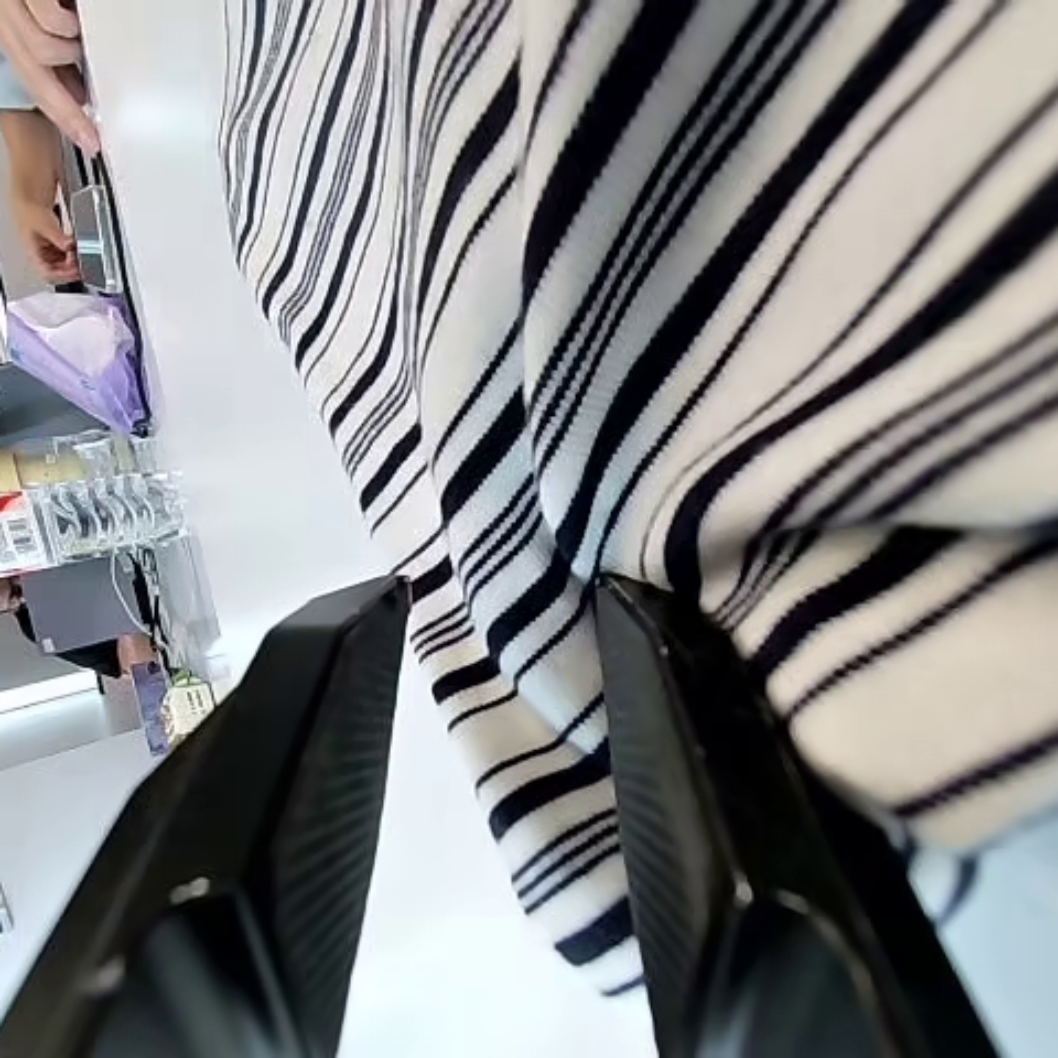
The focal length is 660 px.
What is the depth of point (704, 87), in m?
0.062
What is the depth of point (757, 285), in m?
0.065
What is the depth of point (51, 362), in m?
0.589
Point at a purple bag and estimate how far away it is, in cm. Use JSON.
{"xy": [76, 353], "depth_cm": 58.2}
